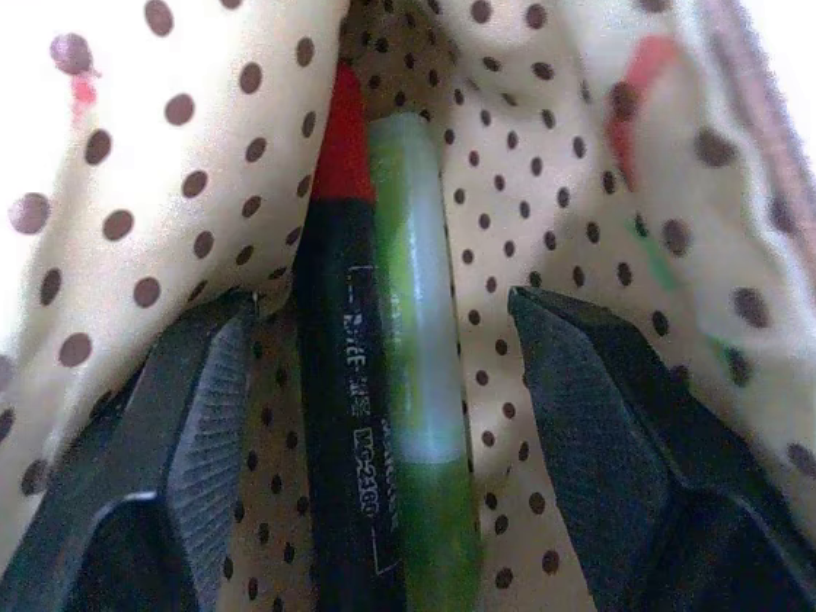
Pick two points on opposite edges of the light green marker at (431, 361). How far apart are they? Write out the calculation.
Real size ≈ 1.6 cm
Edges: (388, 366), (458, 359)
Size in the image = √((458 - 388)² + (366 - 359)²) = 70 px
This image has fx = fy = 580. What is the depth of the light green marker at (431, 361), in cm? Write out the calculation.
Distance = focal length · real size / size in the image = 580 · 1.6 / 70 = 13.3 cm
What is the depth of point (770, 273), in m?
0.056
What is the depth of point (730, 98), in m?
0.054
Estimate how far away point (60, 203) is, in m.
0.062
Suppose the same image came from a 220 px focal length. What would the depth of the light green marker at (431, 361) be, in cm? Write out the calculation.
Distance = focal length · real size / size in the image = 220 · 1.6 / 70 = 5.0 cm
